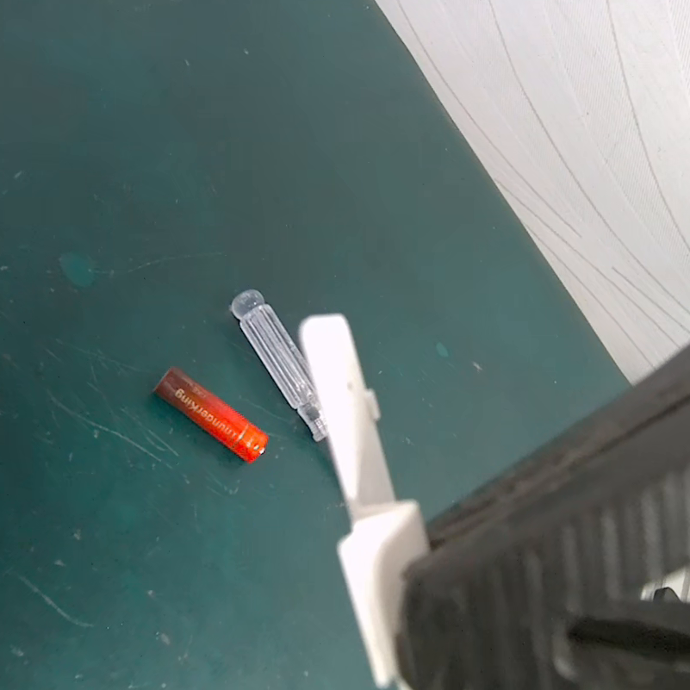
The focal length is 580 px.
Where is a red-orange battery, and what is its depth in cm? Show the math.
Pixel: (179, 389)
Endpoints: (162, 377), (262, 452)
Span in pixels = sqrt((262 - 162)^2 + (452 - 377)^2) = 125 px
Real span ≈ 4.8 cm
Depth = focal length * real span / span in pixels = 580 * 4.8 / 125 = 22.3 cm
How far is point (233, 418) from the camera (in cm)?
24.2
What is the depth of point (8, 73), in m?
0.245
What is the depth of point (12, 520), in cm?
18.7
